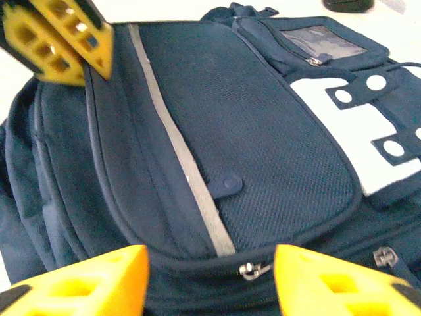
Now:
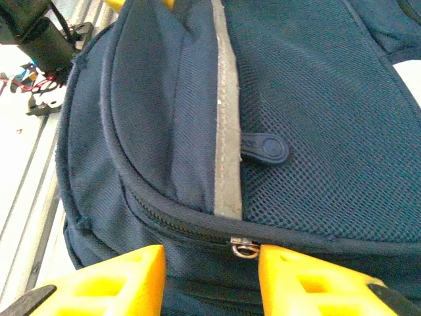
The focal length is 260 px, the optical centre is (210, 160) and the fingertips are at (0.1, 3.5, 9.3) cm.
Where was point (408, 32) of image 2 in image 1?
[291, 60]
